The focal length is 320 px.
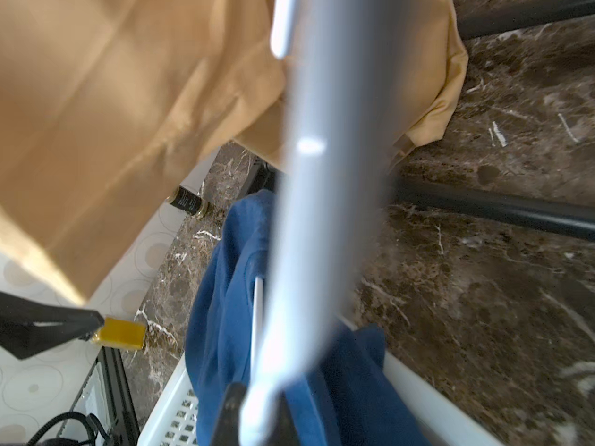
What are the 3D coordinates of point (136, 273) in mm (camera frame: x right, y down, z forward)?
(-361, 105, 664)

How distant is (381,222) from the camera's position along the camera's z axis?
1.088 ft

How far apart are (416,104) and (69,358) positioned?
77.4 centimetres

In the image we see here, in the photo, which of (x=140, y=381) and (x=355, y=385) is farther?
(x=140, y=381)

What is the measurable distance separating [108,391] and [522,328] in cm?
64.9

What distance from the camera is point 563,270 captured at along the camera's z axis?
233mm

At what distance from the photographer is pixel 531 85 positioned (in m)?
0.29

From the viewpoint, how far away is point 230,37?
9.5 cm

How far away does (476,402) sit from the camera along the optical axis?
234mm

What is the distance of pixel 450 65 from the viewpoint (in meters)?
0.32

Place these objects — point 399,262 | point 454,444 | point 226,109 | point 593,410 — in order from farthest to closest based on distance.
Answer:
point 399,262
point 593,410
point 454,444
point 226,109

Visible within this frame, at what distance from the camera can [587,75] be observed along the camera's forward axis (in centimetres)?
26.6

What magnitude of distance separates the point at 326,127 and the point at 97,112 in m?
0.06

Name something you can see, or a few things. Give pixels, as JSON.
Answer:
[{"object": "white hanger", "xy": [312, 178]}]

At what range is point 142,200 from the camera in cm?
9.3

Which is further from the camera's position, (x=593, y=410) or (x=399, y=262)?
(x=399, y=262)

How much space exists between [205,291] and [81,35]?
232 mm

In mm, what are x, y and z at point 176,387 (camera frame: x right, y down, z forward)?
(-110, 138, 276)
